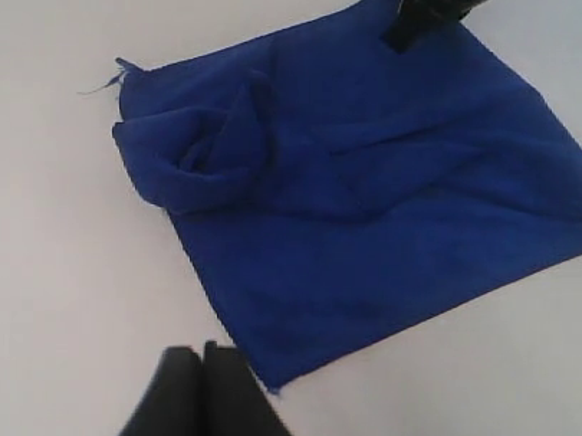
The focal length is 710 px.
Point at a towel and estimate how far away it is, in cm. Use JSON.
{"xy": [381, 199], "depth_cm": 49.0}
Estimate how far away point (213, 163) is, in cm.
49.8
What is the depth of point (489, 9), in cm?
62.8
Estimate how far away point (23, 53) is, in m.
0.622
